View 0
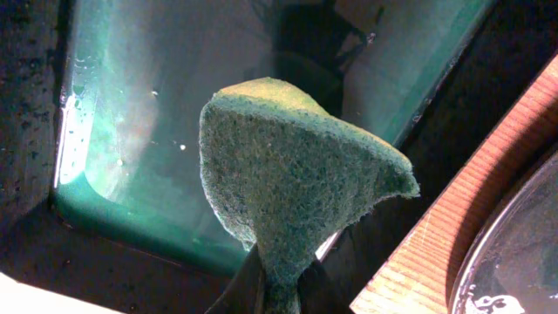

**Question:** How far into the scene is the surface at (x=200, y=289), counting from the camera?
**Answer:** 182 millimetres.

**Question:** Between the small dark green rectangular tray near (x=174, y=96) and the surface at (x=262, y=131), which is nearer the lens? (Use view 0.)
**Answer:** The surface at (x=262, y=131).

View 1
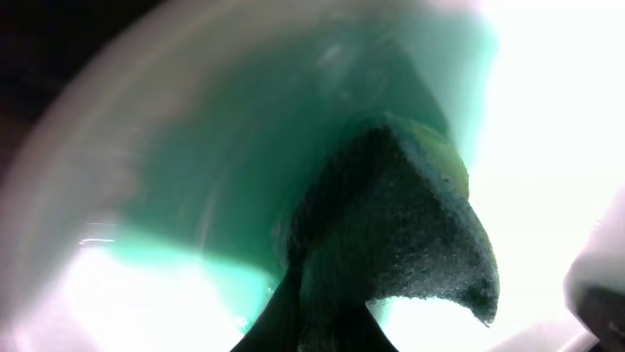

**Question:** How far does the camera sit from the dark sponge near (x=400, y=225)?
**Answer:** 86 millimetres.

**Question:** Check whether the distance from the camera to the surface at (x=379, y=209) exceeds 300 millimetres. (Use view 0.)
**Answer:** No.

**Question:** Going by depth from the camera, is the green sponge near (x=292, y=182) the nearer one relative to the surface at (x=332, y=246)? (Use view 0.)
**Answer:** Yes.

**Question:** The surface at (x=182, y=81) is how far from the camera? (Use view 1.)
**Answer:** 78 millimetres.

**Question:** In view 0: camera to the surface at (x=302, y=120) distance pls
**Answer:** 68 millimetres.

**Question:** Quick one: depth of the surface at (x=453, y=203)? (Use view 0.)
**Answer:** 169 millimetres.

